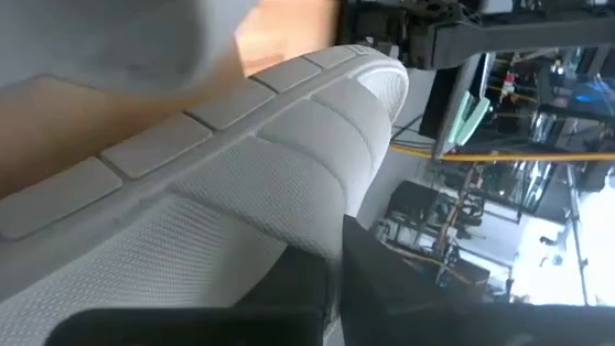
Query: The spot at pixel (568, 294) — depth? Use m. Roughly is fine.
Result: 4.05
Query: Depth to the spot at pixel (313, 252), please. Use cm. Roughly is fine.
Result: 8
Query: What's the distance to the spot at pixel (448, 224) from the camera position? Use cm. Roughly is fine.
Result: 472
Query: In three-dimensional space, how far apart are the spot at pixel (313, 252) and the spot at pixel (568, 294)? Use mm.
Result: 5099
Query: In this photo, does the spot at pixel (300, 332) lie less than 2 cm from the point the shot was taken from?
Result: no
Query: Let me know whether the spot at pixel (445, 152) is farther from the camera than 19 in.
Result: yes
